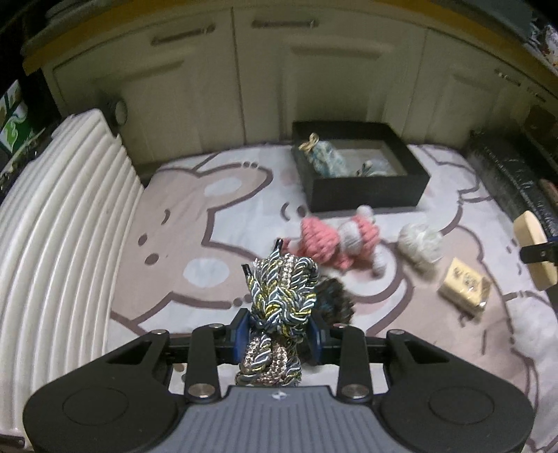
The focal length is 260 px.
Estimate how far from the lens the spot at pixel <123, 275> is.
Somewhere near 0.34 m.
What's the depth of the spot at pixel <452, 93> in this frame?
Looks like 0.40 m.
how far apart the spot at pixel <291, 116> and the spot at pixel <368, 257>
Roughly 0.31 m.
